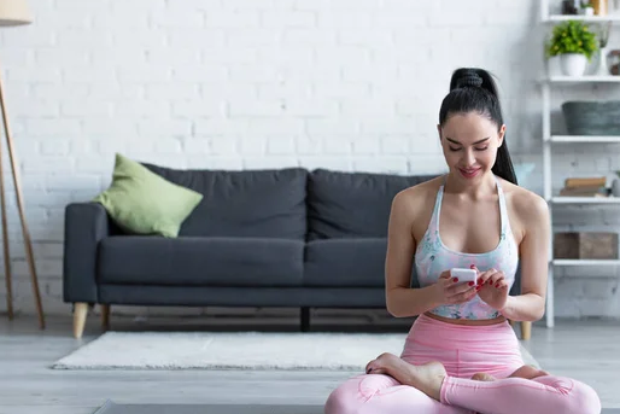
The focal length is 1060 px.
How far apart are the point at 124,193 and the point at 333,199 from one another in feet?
3.33

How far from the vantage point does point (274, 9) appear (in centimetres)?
557

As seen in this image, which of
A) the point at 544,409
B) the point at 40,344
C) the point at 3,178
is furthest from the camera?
the point at 3,178

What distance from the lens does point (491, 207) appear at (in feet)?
9.23

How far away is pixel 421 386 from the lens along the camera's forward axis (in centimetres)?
269

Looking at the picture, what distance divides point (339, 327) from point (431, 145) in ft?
3.63

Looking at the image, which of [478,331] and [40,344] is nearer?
[478,331]

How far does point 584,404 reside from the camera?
8.49 feet

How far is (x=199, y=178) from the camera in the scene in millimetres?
5348

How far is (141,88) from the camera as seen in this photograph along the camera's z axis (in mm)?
5590

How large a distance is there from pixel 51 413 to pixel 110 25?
2990mm

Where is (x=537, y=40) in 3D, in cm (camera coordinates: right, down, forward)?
(119, -87, 556)

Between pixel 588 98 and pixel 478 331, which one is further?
pixel 588 98

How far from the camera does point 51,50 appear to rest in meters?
5.59

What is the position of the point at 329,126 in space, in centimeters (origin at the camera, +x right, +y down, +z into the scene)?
(10, -42, 558)

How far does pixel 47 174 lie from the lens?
5589mm

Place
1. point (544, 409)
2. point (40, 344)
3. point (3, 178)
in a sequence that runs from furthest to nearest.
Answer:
1. point (3, 178)
2. point (40, 344)
3. point (544, 409)

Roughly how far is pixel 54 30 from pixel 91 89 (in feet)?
1.18

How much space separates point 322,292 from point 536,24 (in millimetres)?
1936

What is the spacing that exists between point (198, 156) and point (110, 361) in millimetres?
1860

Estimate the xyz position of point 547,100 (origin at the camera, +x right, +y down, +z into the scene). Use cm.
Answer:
(120, -54, 538)

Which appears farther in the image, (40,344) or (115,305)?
(115,305)

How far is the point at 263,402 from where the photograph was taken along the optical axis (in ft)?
10.5
